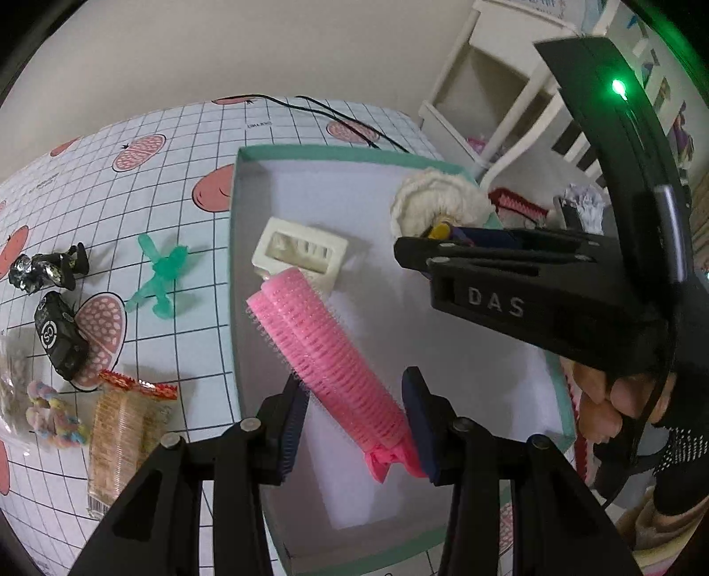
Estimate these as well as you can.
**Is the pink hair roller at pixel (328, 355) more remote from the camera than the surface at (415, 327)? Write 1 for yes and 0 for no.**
0

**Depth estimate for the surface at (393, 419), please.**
10.4 centimeters

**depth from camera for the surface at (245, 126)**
24.5 centimeters

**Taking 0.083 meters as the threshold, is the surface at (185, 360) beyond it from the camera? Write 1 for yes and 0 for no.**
1

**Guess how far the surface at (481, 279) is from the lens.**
7.8 centimeters

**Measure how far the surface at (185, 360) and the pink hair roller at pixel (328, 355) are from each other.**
9.8 centimeters

